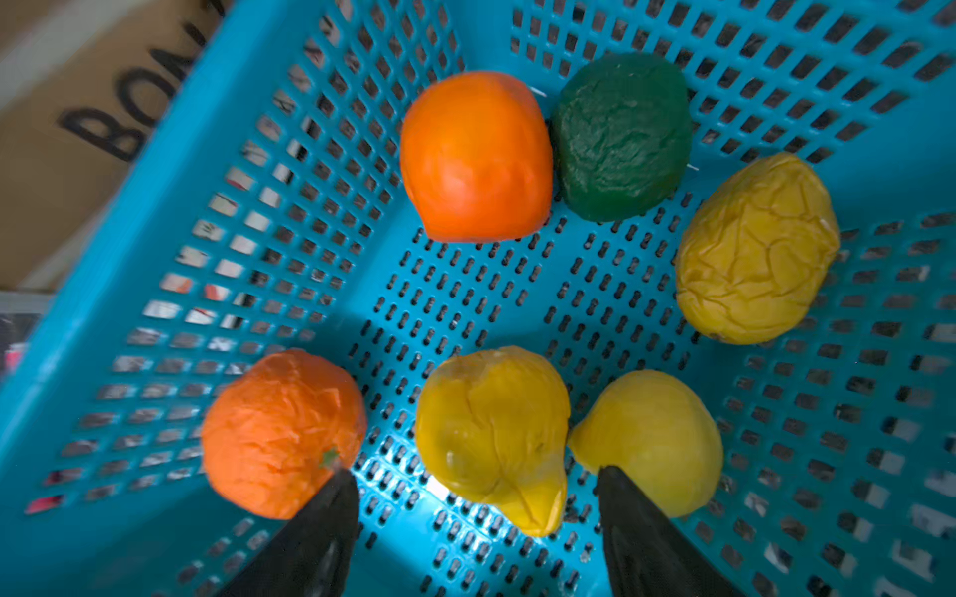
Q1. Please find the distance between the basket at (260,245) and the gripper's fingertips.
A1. 0.124 metres.

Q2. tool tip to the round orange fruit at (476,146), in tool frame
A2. 0.001 metres right; 0.078 metres up; 0.081 metres forward.

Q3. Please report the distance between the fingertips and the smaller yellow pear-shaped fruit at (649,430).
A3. 0.078 metres.

